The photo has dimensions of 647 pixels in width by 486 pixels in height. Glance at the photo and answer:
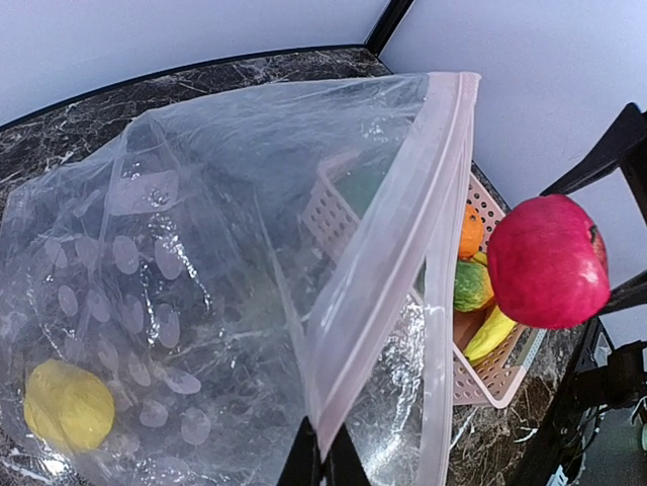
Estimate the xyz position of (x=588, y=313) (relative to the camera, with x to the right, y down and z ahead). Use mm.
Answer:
(139, 35, 136)

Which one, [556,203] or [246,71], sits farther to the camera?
[246,71]

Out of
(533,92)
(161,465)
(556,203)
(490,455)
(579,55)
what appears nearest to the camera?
(556,203)

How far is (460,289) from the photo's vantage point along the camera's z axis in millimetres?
361

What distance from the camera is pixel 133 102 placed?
0.373m

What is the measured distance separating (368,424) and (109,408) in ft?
0.784

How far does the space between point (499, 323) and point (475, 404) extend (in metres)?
0.095

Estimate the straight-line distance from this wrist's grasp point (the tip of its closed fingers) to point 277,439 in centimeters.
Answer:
21.0

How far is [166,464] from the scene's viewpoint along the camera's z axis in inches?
8.98

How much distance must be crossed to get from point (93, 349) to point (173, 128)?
261 millimetres

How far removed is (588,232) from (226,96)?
0.426 metres

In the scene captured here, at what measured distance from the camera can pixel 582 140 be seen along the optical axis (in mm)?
458

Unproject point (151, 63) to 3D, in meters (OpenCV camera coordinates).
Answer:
(-0.233, -0.256, 0.409)

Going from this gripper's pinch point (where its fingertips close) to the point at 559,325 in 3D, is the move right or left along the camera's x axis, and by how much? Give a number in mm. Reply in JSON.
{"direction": "right", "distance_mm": 125}

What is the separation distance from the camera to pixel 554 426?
0.375m

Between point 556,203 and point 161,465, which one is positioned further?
point 161,465

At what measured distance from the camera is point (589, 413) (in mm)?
409

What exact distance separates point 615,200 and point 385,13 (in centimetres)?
58.0

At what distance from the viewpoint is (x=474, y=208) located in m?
0.420

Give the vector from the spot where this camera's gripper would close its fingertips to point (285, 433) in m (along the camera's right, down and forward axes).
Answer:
(-0.028, 0.110, 0.178)

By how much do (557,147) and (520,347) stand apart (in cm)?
38.0

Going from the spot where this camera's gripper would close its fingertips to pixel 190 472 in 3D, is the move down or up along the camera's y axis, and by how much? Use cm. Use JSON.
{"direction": "down", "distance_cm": 13.2}

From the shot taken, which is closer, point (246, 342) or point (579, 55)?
point (246, 342)

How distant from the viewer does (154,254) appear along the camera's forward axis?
321mm

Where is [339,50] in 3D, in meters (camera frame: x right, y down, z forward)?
(0.046, -0.371, 0.593)

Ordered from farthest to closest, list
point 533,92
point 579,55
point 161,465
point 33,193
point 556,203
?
point 533,92 > point 579,55 > point 33,193 > point 161,465 > point 556,203

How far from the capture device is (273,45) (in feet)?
1.740
